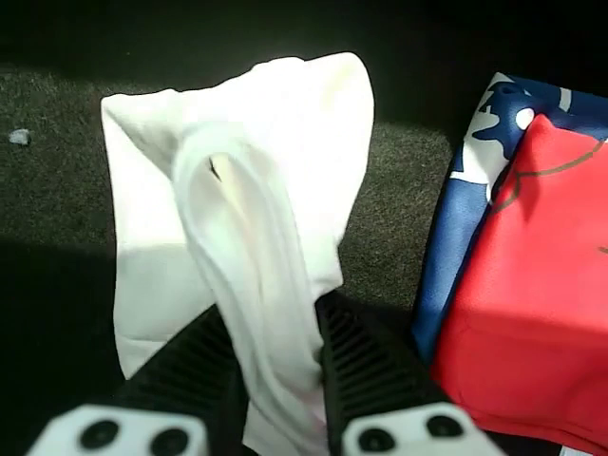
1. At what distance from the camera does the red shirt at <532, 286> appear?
7.7 inches
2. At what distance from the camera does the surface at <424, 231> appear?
9.3 inches
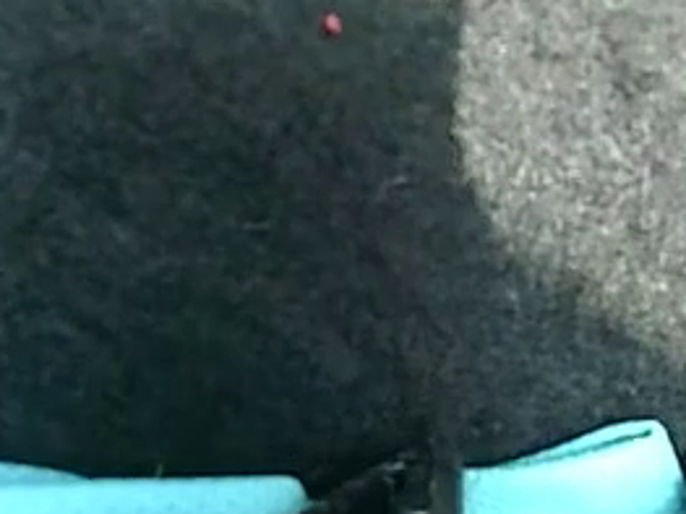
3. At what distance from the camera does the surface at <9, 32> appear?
5.1 inches
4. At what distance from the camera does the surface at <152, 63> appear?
5.0 inches
